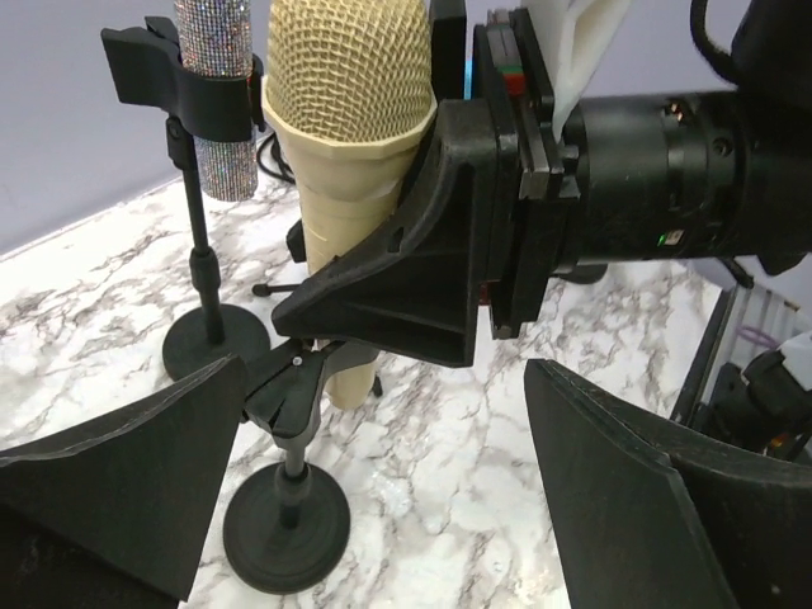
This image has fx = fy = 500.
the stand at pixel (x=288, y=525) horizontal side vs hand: left
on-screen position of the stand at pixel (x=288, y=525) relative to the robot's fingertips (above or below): below
